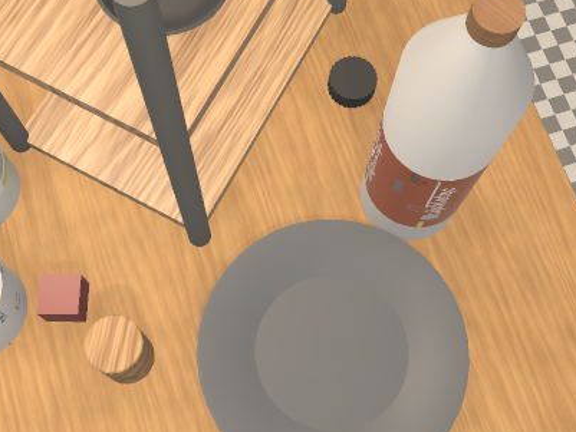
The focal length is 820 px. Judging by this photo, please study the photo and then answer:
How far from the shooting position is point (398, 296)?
28.09 inches

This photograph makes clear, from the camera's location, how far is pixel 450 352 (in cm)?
69.4

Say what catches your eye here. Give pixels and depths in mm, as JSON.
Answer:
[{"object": "plate", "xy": [332, 356], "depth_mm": 700}, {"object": "block", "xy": [63, 297], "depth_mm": 679}]

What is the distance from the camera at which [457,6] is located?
2.665 feet

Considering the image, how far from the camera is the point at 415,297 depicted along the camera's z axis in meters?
0.71

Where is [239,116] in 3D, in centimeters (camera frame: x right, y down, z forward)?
(-4.5, -9.2, 75.5)

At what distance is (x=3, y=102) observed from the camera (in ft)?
2.21

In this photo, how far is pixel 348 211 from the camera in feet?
2.44

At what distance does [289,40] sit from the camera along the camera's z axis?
2.561 ft

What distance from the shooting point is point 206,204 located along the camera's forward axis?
728 mm
